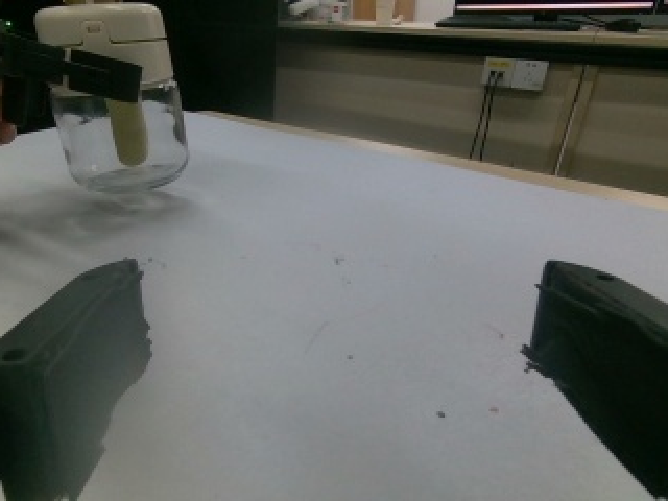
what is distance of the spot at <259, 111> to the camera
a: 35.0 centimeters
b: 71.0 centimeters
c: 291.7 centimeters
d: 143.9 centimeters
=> d: 143.9 centimeters
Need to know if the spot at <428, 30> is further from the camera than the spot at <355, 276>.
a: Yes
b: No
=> a: Yes
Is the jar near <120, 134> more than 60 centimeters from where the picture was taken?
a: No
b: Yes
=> a: No
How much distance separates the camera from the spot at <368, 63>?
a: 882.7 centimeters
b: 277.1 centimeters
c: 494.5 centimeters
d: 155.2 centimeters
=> d: 155.2 centimeters
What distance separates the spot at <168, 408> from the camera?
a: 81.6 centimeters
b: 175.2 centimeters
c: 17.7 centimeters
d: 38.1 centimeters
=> c: 17.7 centimeters
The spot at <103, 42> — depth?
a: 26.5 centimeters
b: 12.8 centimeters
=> a: 26.5 centimeters
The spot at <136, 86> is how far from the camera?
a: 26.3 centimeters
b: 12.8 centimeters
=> a: 26.3 centimeters
